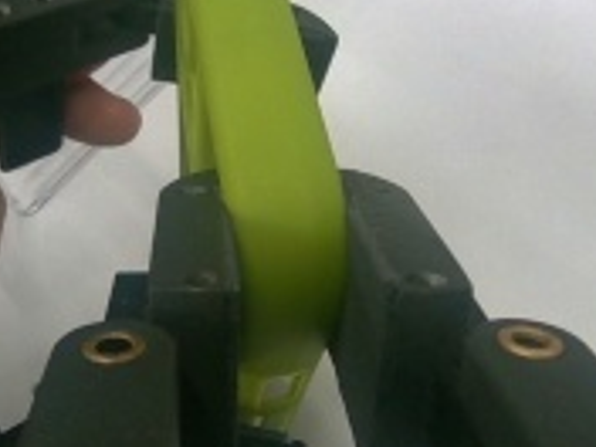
What distance separates the point at (326, 272) from the camera (metres)?
0.094 m
Give me the depth of the point at (533, 347). [metres]
0.074 m
Which is closer to the camera if you compare the point at (123, 18) and the point at (364, 15)?
the point at (123, 18)
